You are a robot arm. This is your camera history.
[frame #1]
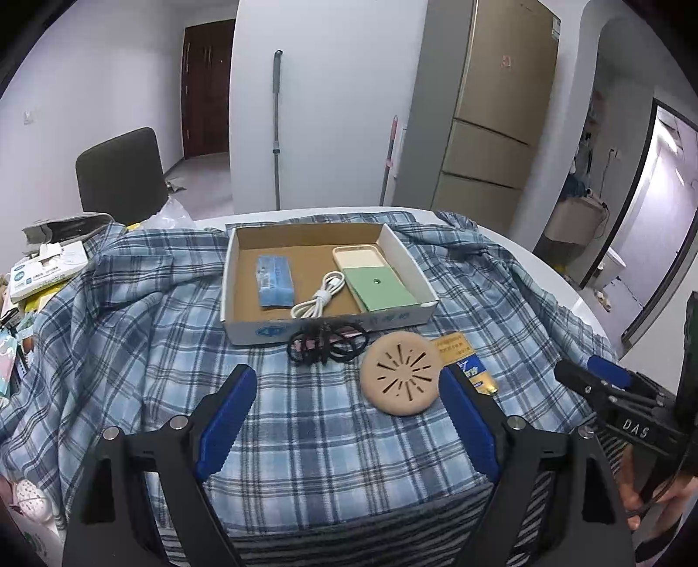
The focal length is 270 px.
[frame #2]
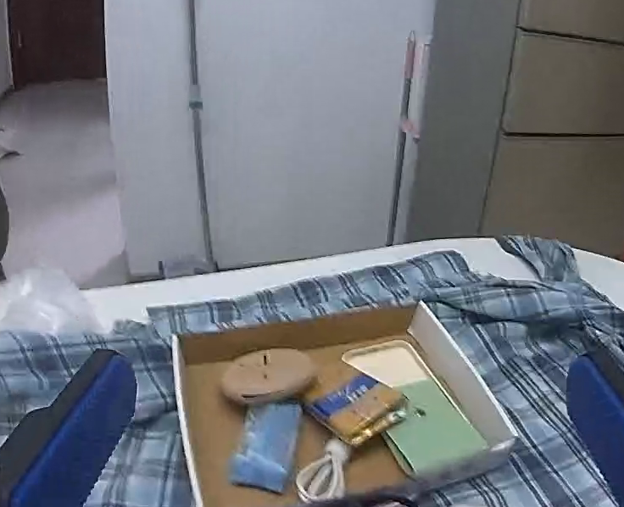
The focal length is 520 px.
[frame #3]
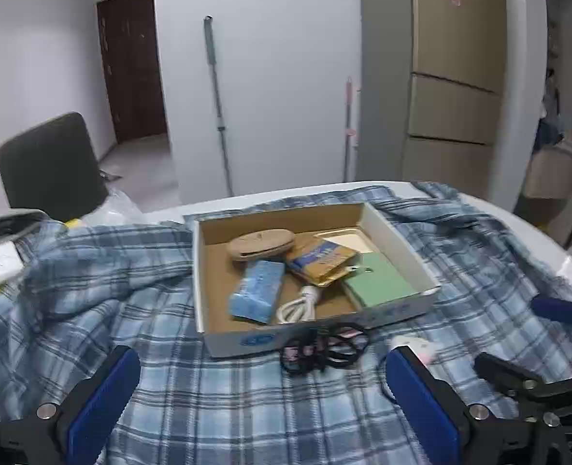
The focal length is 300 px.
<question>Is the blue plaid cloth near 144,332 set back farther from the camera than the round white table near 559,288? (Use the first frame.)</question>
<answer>no</answer>
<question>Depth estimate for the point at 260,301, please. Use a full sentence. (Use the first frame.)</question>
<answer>The camera sees the point at 260,301 at a depth of 299 mm.</answer>
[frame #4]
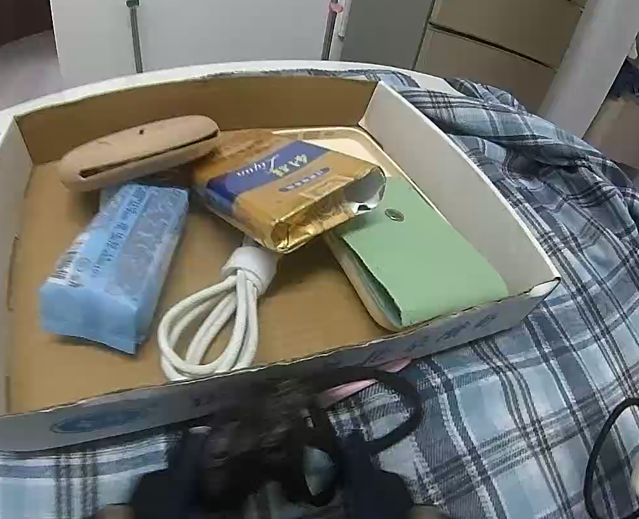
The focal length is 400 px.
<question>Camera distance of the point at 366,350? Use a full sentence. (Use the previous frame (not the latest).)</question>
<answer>The scene depth at the point at 366,350 is 256 mm.</answer>
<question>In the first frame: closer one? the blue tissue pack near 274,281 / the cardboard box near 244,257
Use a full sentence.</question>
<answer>Checking the blue tissue pack near 274,281 against the cardboard box near 244,257, the one with less depth is the blue tissue pack.</answer>
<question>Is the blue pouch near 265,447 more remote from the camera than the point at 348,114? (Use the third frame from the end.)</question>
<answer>no</answer>
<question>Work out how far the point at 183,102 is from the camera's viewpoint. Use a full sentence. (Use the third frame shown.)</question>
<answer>As far as I can tell, the point at 183,102 is 1225 mm from the camera.</answer>
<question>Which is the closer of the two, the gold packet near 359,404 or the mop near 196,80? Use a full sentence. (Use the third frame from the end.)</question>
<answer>Of the gold packet near 359,404 and the mop near 196,80, the camera is closer to the gold packet.</answer>
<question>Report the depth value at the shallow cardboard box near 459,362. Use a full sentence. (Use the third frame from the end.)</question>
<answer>From the lens, the shallow cardboard box near 459,362 is about 444 mm away.</answer>
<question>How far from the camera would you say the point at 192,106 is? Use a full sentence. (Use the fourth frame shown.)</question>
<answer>Looking through the camera, the point at 192,106 is about 220 mm away.</answer>
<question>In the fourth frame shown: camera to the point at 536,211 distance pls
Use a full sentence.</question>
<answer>As far as I can tell, the point at 536,211 is 277 mm from the camera.</answer>
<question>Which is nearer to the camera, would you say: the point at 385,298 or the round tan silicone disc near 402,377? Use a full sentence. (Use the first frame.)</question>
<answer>From the camera's viewpoint, the closer of the point at 385,298 and the round tan silicone disc near 402,377 is the round tan silicone disc near 402,377.</answer>
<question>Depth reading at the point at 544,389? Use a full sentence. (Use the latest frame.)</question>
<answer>The z-distance from the camera to the point at 544,389 is 166 mm.</answer>
